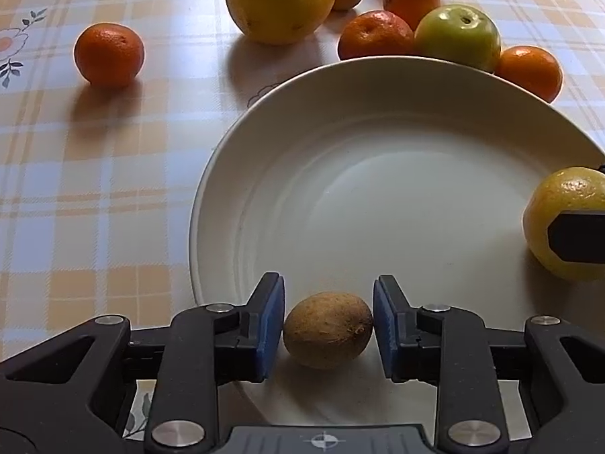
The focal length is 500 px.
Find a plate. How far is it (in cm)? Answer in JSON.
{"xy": [268, 143], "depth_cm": 20.7}
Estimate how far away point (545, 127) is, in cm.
23.5
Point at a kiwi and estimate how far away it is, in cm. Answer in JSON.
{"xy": [327, 329], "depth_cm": 13.8}
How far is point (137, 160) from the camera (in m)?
0.214
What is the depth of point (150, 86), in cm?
24.2
